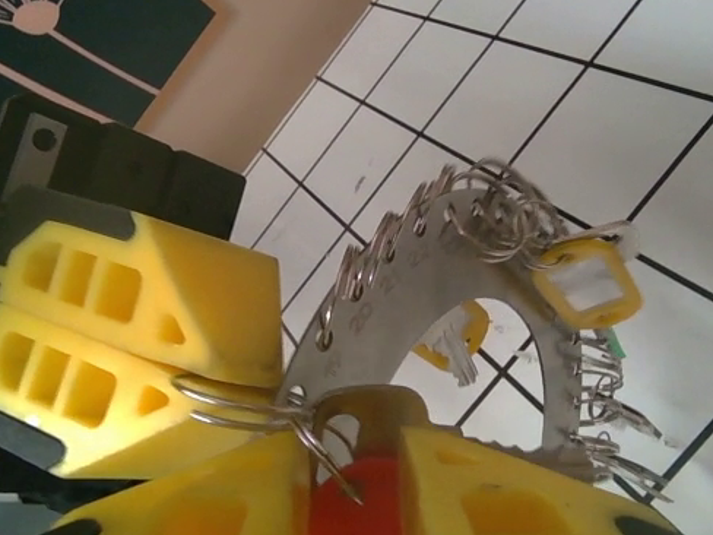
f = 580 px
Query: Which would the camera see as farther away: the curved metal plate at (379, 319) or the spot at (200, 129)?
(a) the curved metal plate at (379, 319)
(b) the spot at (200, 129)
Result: b
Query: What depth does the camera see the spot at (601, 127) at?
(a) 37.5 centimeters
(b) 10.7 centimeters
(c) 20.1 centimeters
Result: a
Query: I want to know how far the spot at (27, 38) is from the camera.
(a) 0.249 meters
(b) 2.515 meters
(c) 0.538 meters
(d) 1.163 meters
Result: c
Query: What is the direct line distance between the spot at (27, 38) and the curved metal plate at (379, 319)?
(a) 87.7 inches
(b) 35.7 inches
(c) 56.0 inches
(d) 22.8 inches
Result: d
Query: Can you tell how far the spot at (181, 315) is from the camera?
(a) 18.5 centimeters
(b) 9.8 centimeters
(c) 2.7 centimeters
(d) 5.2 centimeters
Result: b
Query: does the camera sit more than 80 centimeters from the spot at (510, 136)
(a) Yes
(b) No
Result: b
